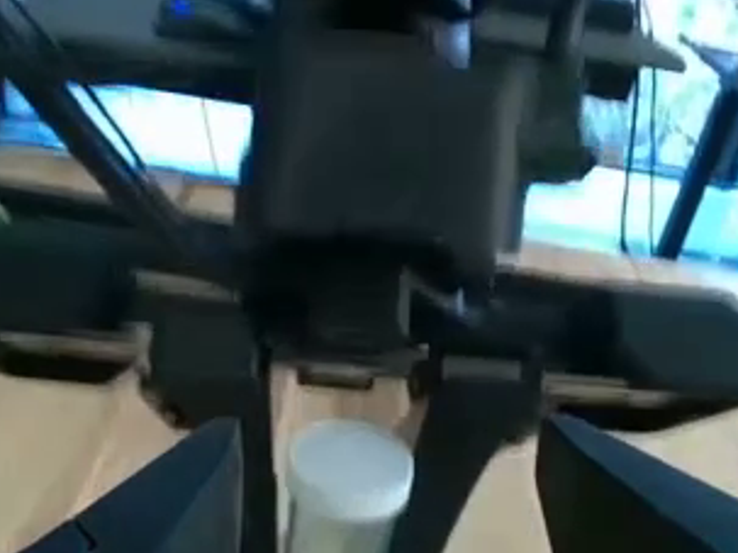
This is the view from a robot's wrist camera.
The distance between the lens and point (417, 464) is 17.7 centimeters.
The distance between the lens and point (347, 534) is 15.7 centimeters.
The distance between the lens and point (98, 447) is 39.6 centimeters.
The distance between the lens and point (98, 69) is 85.8 centimeters.
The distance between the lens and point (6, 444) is 38.5 centimeters.
